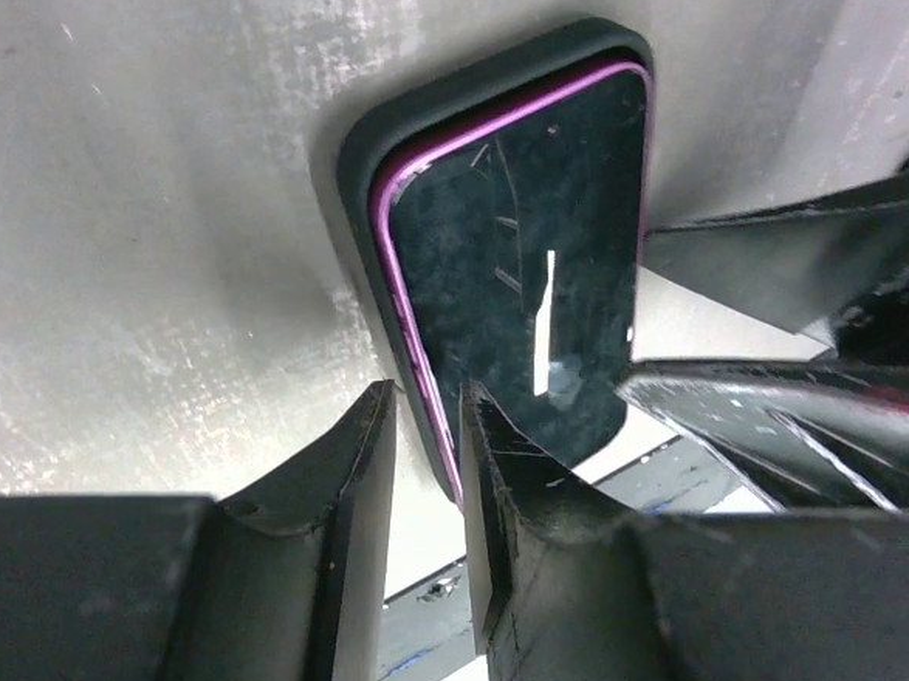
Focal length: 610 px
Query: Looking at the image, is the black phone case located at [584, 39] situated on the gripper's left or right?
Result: Right!
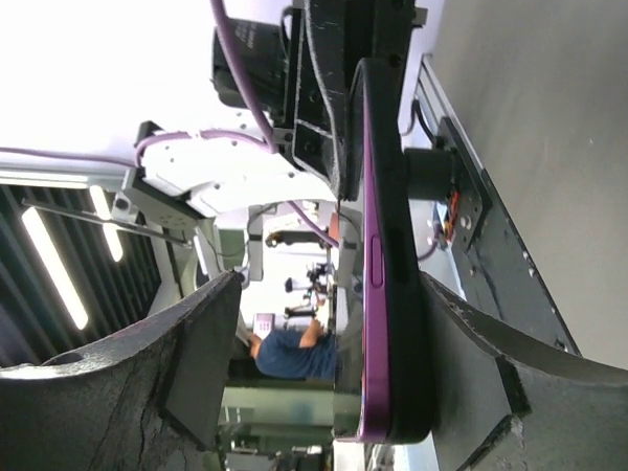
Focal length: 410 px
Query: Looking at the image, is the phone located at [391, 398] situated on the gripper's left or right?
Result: Right!
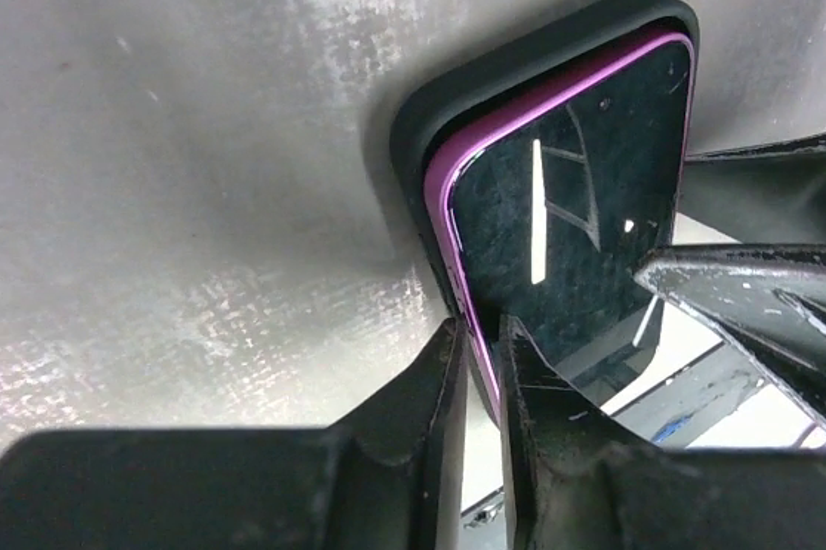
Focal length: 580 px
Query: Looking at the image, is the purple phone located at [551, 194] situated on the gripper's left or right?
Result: Right!
